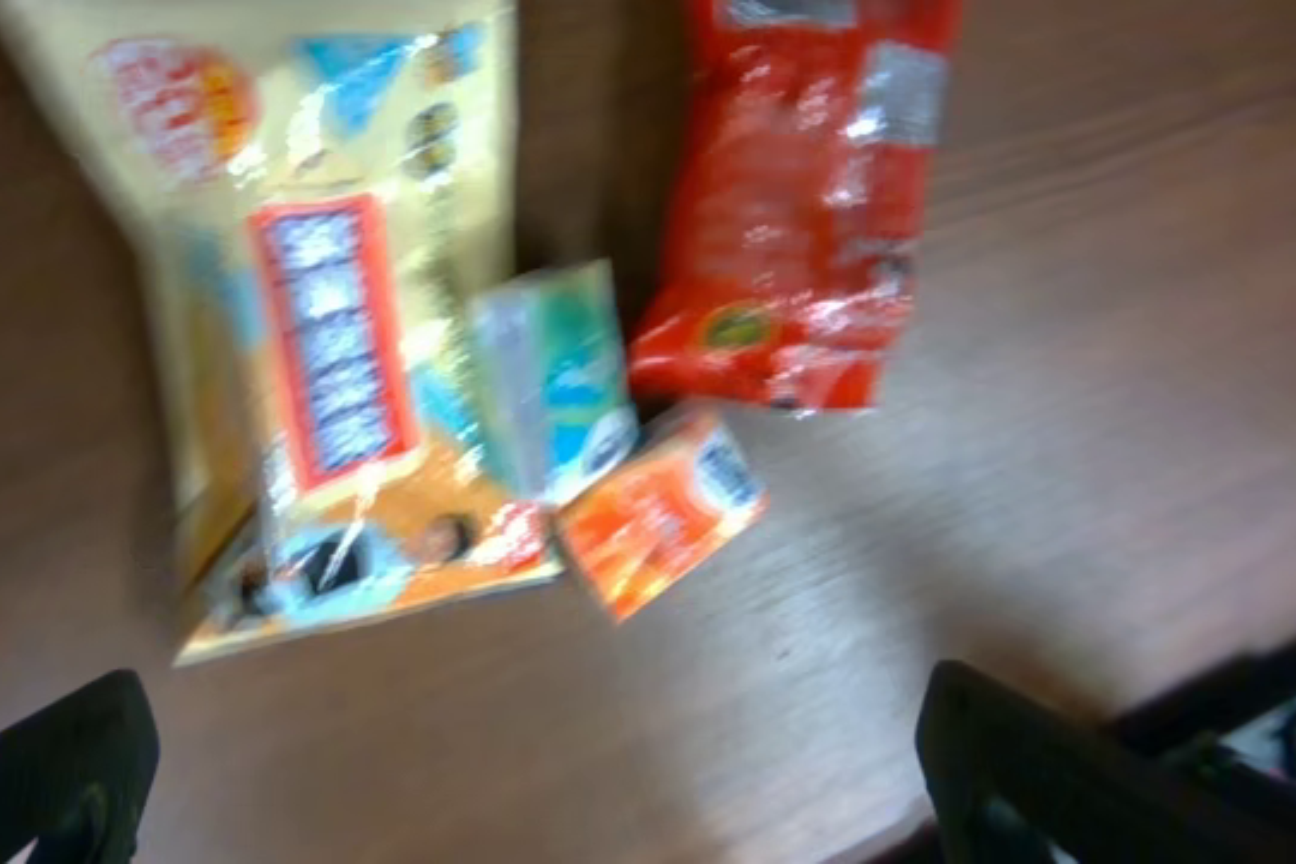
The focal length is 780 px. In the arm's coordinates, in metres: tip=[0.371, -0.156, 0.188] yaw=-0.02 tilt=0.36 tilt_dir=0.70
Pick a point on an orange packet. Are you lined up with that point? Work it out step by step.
Orange packet: at (680, 500)
Where the gripper would land: (399, 425)
Gap right in the picture ≈ 0.104 m
Gap up in the picture ≈ -0.034 m
Picture right, in the arm's axes = (cos(yaw), sin(yaw)) = (cos(-0.02), sin(-0.02)) = (1.000, -0.020)
Picture up, in the arm's axes = (-sin(yaw), cos(yaw)) = (0.020, 1.000)
Move = gap right × picture right + gap up × picture up = 0.104 × (1.000, -0.020) + (-0.034) × (0.020, 1.000) = (0.103, -0.036) m
Goal = tip + move = (0.371, -0.156) + (0.103, -0.036) = (0.474, -0.192) m
Length of the move = √(0.103² + (-0.036)²) = 0.109 m
Lined up (within 0.02 m)? 0.109 ≥ 0.02, so no
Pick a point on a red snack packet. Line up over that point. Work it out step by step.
Red snack packet: at (783, 308)
Where the gripper would land: (399, 425)
Gap right in the picture ≈ 0.139 m
Gap up in the picture ≈ 0.038 m
Picture right, in the arm's axes = (cos(yaw), sin(yaw)) = (cos(-0.02), sin(-0.02)) = (1.000, -0.020)
Picture up, in the arm's axes = (-sin(yaw), cos(yaw)) = (0.020, 1.000)
Move = gap right × picture right + gap up × picture up = 0.139 × (1.000, -0.020) + 0.038 × (0.020, 1.000) = (0.140, 0.035) m
Goal = tip + move = (0.371, -0.156) + (0.140, 0.035) = (0.511, -0.121) m
Length of the move = √(0.140² + 0.035²) = 0.144 m
Lined up to begin with (within 0.02 m)? 0.144 ≥ 0.02, so no
